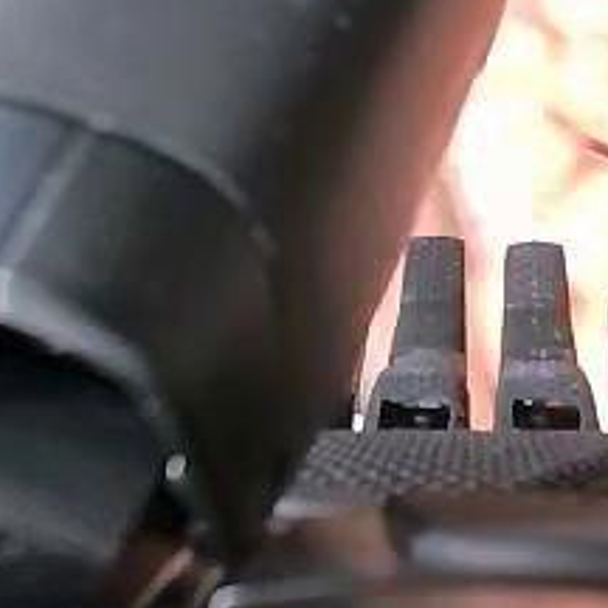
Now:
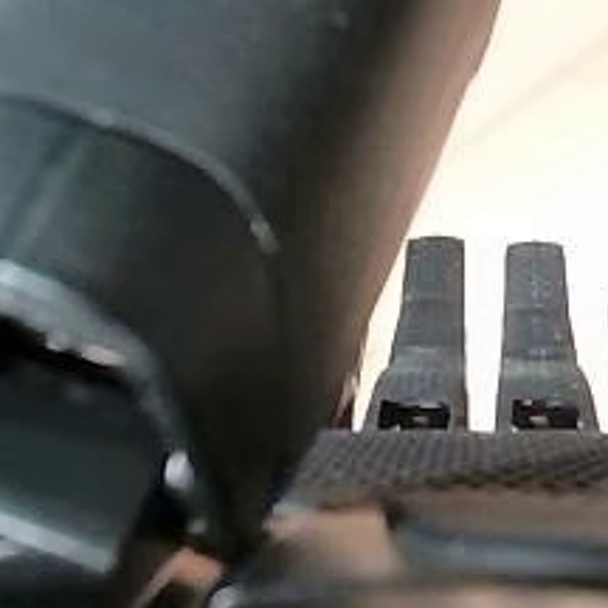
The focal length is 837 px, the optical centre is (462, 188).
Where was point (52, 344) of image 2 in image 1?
on the gripper
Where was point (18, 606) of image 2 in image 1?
on the gripper
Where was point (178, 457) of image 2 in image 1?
on the gripper
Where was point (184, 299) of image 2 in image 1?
on the gripper
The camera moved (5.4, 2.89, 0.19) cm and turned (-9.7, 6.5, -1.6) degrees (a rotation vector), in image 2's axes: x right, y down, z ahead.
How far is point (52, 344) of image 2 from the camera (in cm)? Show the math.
Match in image 1: it moves with the camera, so can't triangulate
Estimated depth ≈ 5.1 cm
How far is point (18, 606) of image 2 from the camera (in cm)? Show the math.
Match in image 1: it moves with the camera, so can't triangulate
Estimated depth ≈ 5.0 cm
